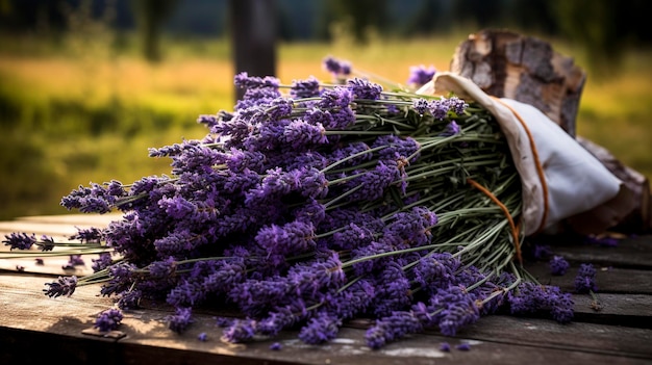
1. Width of the purple lavender bloom at (x=393, y=329) please. Roughly is fine. Write numbers in words.
Two centimetres
2. What is the true length of the purple lavender bloom at (x=393, y=329), not its size in pixels? Roughly is fine. Write numbers in words.
Four centimetres
3. What's the actual width across the lavender flower at (x=320, y=329)? Roughly is fine. Write numbers in words.
Two centimetres
